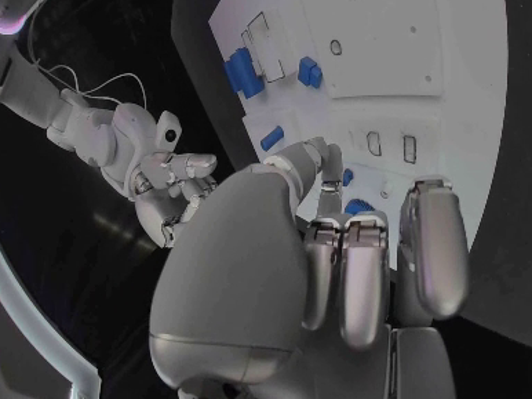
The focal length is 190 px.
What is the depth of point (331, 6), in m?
0.125
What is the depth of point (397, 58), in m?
0.113
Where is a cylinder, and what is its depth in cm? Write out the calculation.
Position in the image: (240, 73)
Edges: (232, 54), (253, 96)
Size in the image = √((253 - 232)² + (96 - 54)²) = 47 px
True size ≈ 5.8 cm
Depth = focal length × true size / size in the image = 190 × 5.8 / 47 = 23.4 cm
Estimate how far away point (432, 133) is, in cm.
12.2
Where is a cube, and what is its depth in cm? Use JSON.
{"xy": [306, 76], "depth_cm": 18.3}
